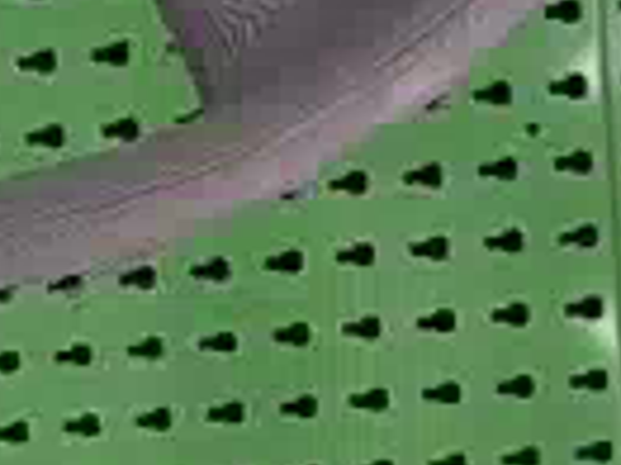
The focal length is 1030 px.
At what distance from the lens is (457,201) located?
684 mm

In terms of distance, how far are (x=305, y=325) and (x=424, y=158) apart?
0.451ft

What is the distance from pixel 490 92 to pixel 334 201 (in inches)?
5.00

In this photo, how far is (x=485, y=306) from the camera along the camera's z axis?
689mm

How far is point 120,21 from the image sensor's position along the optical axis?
2.245 ft

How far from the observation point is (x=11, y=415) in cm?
70.8

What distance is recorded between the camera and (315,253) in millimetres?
691

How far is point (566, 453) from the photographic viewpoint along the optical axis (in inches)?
27.31

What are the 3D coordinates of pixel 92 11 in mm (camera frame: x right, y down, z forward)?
(-144, -146, 685)

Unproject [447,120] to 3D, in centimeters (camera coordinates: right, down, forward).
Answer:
(9.2, -7.4, 68.1)

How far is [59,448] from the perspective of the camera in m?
0.709

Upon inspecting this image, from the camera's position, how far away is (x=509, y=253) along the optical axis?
0.685 metres

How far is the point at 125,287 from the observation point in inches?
27.50

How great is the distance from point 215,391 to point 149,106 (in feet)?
0.647

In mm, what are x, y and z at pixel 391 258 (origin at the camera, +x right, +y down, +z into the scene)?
(55, 18, 689)
